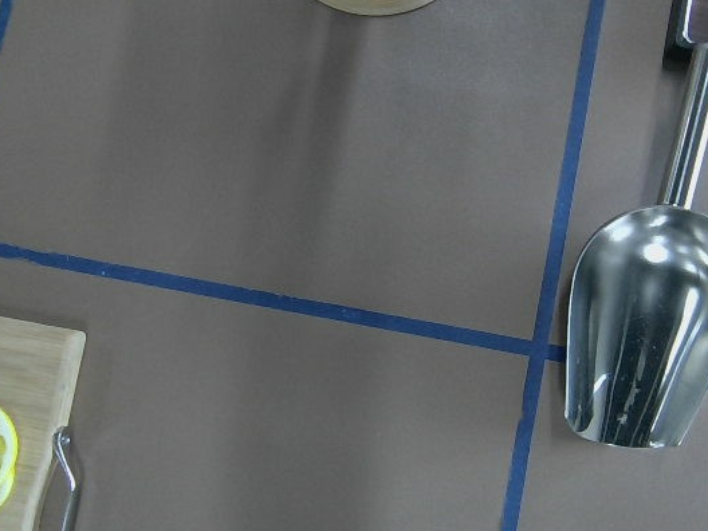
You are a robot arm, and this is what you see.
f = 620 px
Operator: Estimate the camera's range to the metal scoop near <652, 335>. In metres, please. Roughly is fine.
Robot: roughly 0.35 m
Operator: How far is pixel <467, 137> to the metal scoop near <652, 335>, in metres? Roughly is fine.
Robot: roughly 0.17 m
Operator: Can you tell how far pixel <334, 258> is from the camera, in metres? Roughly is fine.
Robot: roughly 0.41 m
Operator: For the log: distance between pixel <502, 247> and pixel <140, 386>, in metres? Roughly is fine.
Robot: roughly 0.25 m
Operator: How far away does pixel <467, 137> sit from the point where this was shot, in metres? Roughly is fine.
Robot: roughly 0.41 m
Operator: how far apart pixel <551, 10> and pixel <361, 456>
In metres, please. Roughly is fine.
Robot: roughly 0.32 m
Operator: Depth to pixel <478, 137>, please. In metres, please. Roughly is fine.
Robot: roughly 0.41 m
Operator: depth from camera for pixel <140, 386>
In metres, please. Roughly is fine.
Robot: roughly 0.41 m
